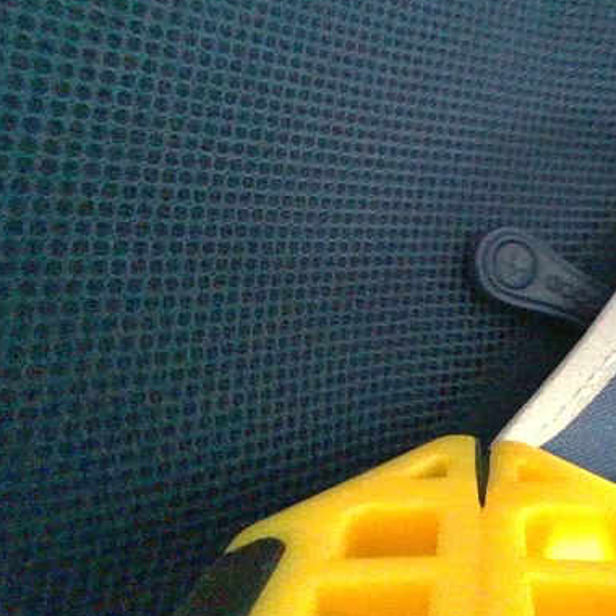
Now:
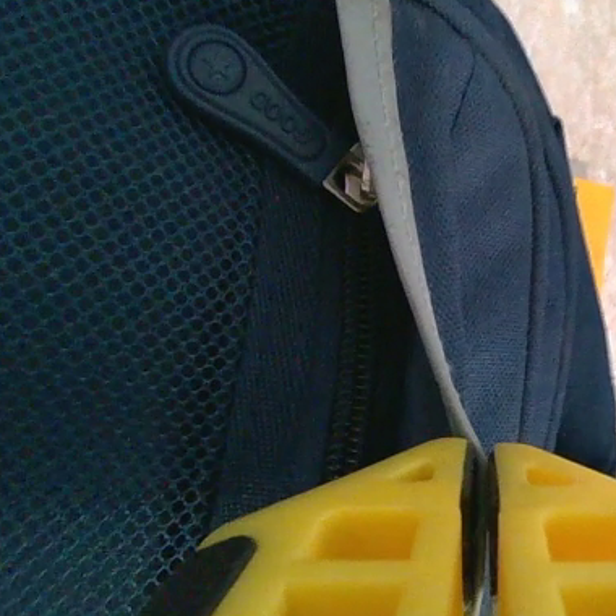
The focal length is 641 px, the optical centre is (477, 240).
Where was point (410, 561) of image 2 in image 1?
on the gripper
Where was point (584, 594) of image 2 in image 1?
on the gripper
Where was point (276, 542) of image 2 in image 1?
on the gripper
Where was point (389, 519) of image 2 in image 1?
on the gripper
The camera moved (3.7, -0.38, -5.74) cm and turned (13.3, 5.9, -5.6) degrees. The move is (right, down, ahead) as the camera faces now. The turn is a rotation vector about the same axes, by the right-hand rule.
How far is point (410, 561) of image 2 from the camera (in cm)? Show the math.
In image 1: it moves with the camera, so can't triangulate
Depth by eye ≈ 6.1 cm
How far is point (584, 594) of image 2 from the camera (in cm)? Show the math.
In image 1: it moves with the camera, so can't triangulate
Depth by eye ≈ 5.7 cm
